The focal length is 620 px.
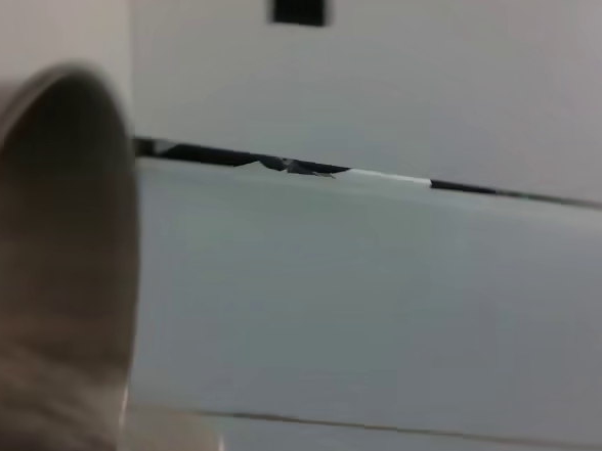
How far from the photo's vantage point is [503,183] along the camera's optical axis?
91.2 cm

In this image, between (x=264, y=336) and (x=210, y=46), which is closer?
(x=264, y=336)

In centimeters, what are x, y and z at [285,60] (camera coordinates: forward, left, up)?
(78.8, 2.0, 21.0)

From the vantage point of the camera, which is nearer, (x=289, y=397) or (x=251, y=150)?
(x=289, y=397)

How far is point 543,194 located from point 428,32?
0.321 meters

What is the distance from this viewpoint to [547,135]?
2.812ft

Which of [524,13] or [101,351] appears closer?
[101,351]

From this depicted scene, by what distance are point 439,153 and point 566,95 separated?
0.583ft

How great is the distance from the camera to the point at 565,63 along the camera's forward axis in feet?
2.584

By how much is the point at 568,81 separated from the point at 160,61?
0.525m

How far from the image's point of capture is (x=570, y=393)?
62.7 centimetres

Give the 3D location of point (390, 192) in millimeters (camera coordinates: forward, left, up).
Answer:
(903, -131, 48)

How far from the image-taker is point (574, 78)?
800 millimetres

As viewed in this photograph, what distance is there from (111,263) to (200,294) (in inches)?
15.41

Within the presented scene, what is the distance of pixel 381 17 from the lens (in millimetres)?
749

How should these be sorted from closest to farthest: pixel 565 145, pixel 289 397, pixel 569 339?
pixel 289 397
pixel 569 339
pixel 565 145

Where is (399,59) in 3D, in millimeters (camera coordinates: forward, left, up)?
(785, -125, 210)

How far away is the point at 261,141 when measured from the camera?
87.1 cm

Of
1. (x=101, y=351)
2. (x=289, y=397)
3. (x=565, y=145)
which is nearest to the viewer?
(x=101, y=351)

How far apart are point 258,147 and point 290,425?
1.468 feet

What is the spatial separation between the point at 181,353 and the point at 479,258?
0.411 meters

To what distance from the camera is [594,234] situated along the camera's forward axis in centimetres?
89.1

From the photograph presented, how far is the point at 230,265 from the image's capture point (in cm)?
70.4
